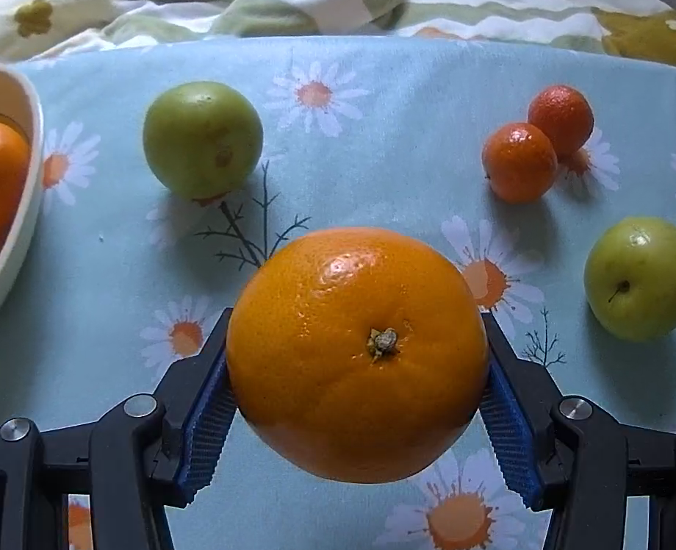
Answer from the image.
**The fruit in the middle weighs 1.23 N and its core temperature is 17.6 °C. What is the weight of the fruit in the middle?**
1.23 N

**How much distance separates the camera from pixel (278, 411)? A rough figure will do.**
8 centimetres.

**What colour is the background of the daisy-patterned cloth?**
Light blue

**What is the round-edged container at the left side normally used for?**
It is a bowl, normally used for holding food such as fruit.

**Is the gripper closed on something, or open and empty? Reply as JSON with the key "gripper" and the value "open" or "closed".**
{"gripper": "closed"}

